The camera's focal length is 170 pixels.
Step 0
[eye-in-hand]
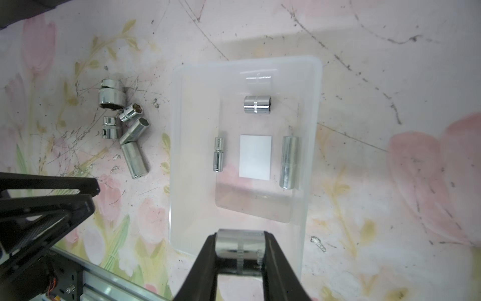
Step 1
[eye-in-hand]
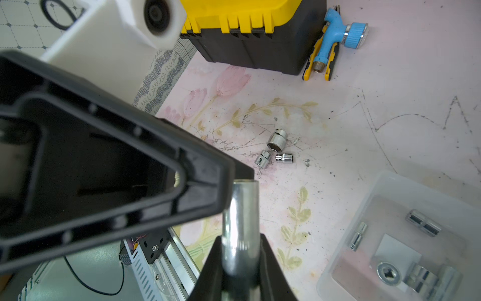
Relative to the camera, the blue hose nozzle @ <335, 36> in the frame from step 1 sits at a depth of 0.319 metres.
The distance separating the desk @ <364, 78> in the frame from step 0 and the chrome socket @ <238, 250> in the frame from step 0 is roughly 0.171 metres.
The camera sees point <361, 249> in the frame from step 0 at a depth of 0.163 metres.
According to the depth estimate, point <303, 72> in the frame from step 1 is 0.351 metres from the camera.
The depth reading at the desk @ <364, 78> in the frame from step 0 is 0.153 metres.
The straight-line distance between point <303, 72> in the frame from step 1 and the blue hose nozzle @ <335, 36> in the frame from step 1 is 0.077 metres.
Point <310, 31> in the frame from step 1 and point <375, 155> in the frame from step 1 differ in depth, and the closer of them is point <375, 155> in the frame from step 1.
